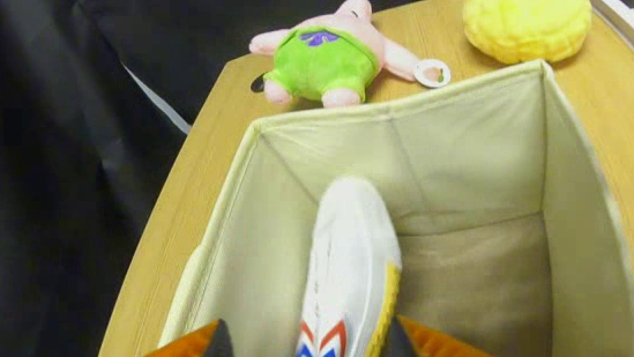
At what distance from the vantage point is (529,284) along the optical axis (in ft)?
0.765

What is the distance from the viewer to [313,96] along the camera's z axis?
0.447 m

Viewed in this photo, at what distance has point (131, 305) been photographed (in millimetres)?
422

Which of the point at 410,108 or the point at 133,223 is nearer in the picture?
the point at 410,108

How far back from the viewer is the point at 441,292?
268mm

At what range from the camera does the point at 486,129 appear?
0.713 ft

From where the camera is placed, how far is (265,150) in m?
0.258

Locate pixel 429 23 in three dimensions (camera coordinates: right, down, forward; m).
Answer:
(0.179, -0.280, 0.536)

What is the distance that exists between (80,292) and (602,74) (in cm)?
101.5

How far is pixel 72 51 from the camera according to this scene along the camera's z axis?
69.8 centimetres

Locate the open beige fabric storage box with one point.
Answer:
(588, 201)

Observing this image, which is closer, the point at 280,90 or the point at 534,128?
the point at 534,128

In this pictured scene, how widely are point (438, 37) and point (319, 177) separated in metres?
0.366

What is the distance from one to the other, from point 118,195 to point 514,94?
905mm

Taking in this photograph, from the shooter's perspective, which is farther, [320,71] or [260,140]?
[320,71]

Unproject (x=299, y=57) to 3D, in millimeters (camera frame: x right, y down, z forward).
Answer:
(-20, -162, 421)

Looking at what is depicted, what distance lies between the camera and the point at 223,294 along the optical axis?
187 mm

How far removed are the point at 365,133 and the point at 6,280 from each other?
2.447 feet
